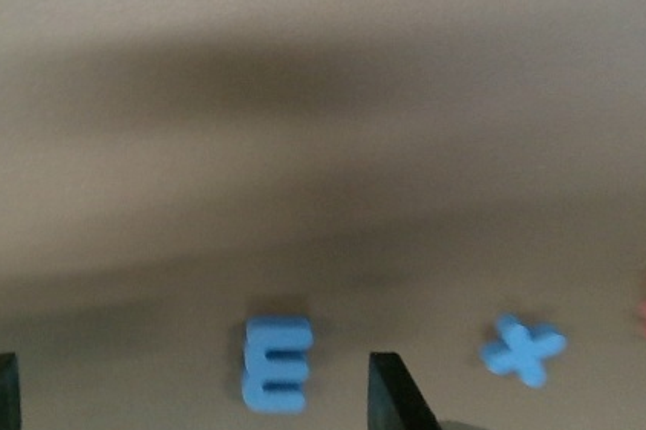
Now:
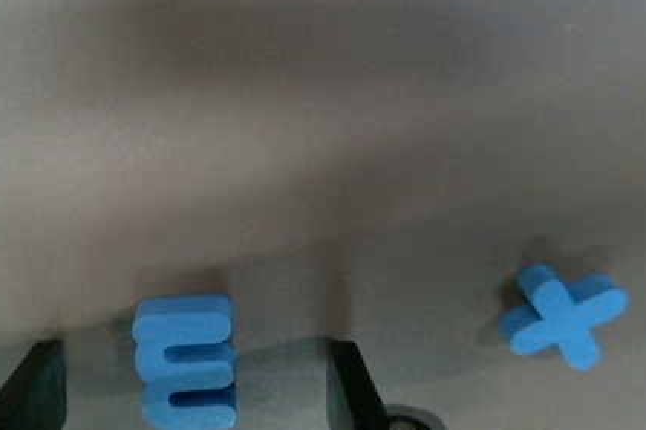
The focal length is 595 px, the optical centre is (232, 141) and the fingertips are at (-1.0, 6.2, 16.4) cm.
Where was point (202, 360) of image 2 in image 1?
[289, 362]
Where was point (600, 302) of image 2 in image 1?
[549, 342]
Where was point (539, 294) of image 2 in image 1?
[510, 334]
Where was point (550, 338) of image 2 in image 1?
[514, 364]
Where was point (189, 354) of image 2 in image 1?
[282, 357]
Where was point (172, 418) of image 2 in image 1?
[261, 400]
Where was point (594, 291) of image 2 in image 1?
[546, 334]
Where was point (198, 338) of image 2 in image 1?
[290, 347]
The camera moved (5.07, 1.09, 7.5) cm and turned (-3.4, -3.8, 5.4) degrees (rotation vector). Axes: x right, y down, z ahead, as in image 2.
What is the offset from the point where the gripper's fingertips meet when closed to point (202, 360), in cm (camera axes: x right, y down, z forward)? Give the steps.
Same point in image 1: (289, 362)
Lens distortion: small
With the camera's turn undone = (289, 362) rotated by (3.4, 3.8, -5.4) degrees = (346, 317)
Shift in x = 346 - 202 = 144 px
Pixels from centre = 346 - 232 = 114 px
Depth = (focal length · move right - pixels from centre · move ahead) / shift = (595 · 5.07 - 114 · 7.5) / 144 = (3016.65 - 855) / 144 = 2161.65 / 144 = 15.0 cm
Right of the camera = (x - centre x) · depth / focal length = (202 - 232) · 15.0 / 595 = -0.8 cm
Down from the camera = (y - centre y) · depth / focal length = (360 - 141) · 15.0 / 595 = 5.5 cm
From the fingertips = (right, down, depth) - fingertips = (-0.8, 5.5, 15.0) - (-1.0, 6.2, 16.4) = (0.2, -0.7, -1.4) cm
Is that point where the fingertips would close? yes
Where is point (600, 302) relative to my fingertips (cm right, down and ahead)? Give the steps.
Same point in image 1: (549, 342)
Lens distortion: small
With the camera's turn undone = (549, 342) rotated by (3.4, 3.8, -5.4) degrees = (612, 277)
Shift in y = 277 - 302 = -25 px
Pixels from centre = 277 - 141 = 136 px
Depth = (focal length · move down - pixels from centre · move ahead) / shift = (595 · 1.09 - 136 · 7.5) / (-25) = (648.55 - 1020) / (-25) = -371.45 / (-25) = 14.9 cm
Right of the camera = (x - centre x) · depth / focal length = (600 - 232) · 14.9 / 595 = 9.2 cm
Down from the camera = (y - centre y) · depth / focal length = (302 - 141) · 14.9 / 595 = 4.0 cm
From the fingertips = (right, down, depth) - fingertips = (9.2, 4.0, 14.9) - (-1.0, 6.2, 16.4) = (10.2, -2.2, -1.5) cm
Is that point where the fingertips would close? no
